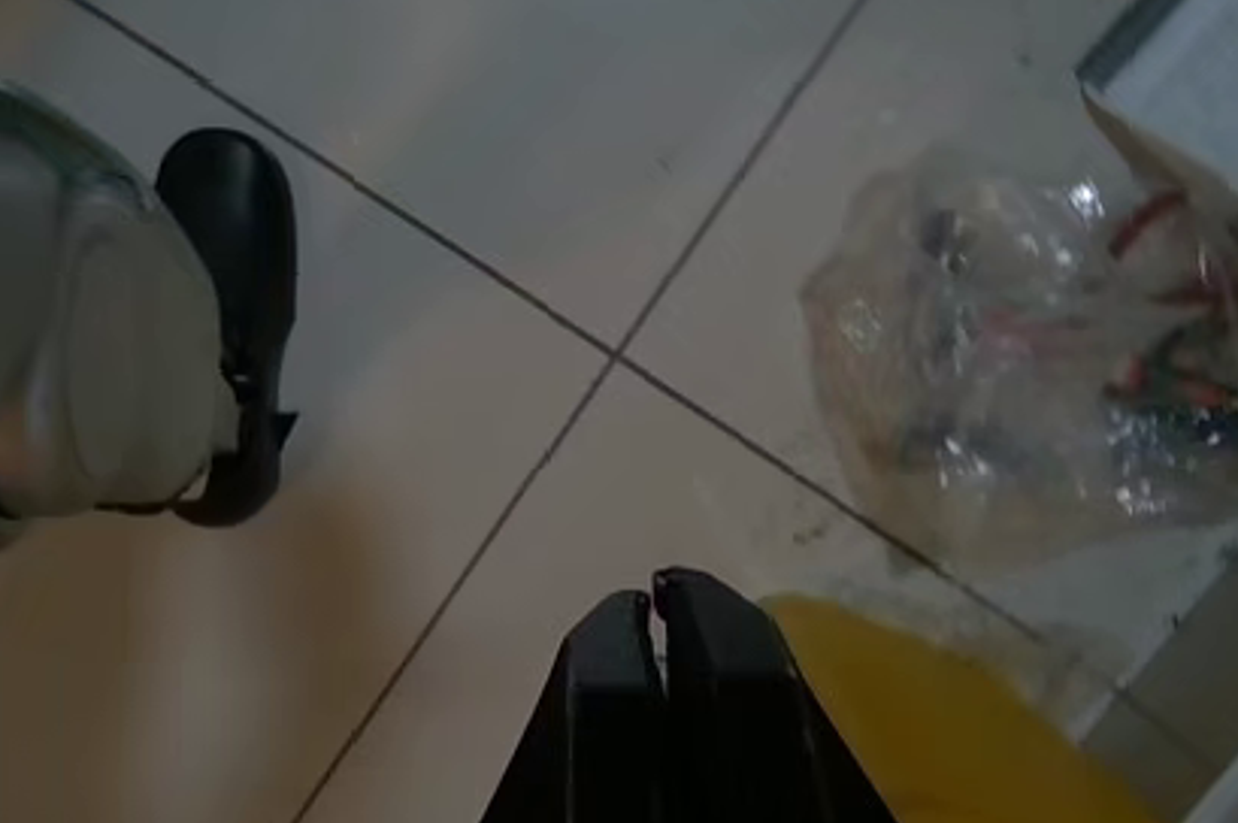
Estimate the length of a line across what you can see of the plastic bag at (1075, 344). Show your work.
Actual size ~ 17.8 cm
Endpoints: (1040, 182), (1117, 534)
Size in the image = sqrt((1117 - 1040)**2 + (534 - 182)**2) = 360 px
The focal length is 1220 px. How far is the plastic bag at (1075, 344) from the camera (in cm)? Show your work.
Distance = focal length * actual size / size in the image = 1220 * 17.8 / 360 = 60.3 cm
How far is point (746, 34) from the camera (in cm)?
61.2
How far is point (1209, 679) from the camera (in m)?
0.661
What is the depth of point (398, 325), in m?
0.637
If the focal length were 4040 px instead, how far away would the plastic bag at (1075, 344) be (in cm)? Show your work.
Distance = focal length * actual size / size in the image = 4040 * 17.8 / 360 = 199.8 cm
